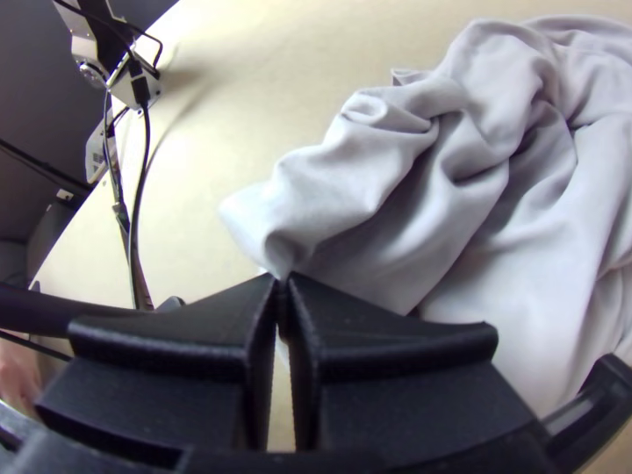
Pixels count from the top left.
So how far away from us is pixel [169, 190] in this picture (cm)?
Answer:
27.5 centimetres
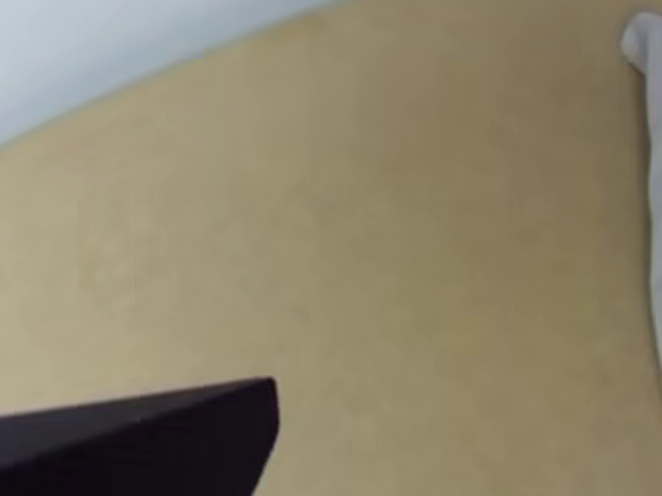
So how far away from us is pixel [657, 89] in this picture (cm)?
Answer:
34.7 centimetres
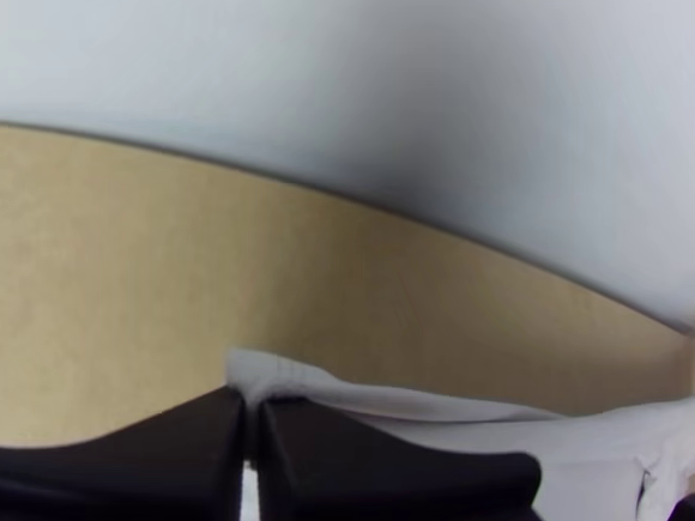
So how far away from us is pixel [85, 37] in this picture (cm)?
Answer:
15.3 centimetres
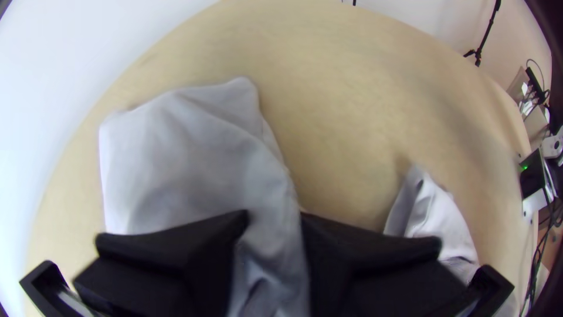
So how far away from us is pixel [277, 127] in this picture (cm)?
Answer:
17.0 centimetres
